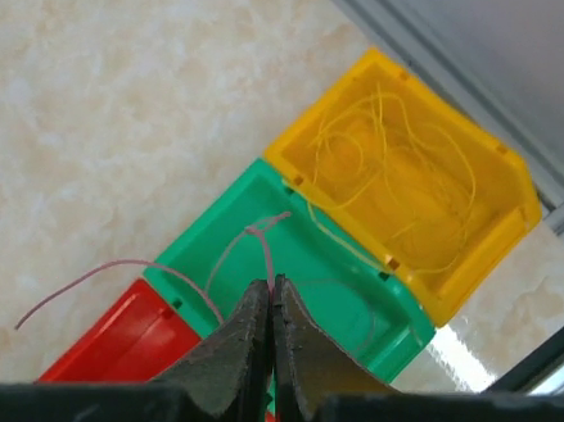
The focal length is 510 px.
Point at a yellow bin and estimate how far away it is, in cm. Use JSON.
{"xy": [429, 191], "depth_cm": 42.3}
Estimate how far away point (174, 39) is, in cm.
49.2
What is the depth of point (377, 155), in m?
0.43
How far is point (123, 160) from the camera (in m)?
0.47
